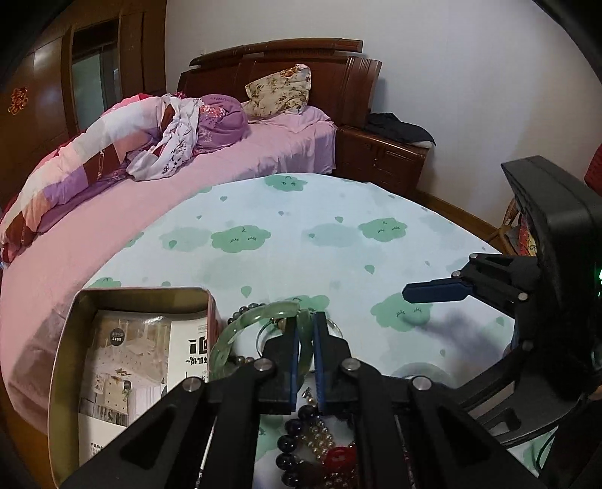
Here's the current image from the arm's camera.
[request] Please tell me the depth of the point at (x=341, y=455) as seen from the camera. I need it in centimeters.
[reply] 11 centimeters
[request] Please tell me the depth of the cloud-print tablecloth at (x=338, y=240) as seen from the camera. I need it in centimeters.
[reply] 27 centimeters
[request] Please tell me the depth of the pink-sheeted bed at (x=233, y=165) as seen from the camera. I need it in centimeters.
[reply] 76 centimeters
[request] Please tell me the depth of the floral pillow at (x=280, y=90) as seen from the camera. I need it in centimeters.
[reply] 111 centimeters
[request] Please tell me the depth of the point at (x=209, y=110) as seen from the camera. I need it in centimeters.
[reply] 81 centimeters
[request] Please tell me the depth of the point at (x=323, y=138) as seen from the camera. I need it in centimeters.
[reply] 109 centimeters
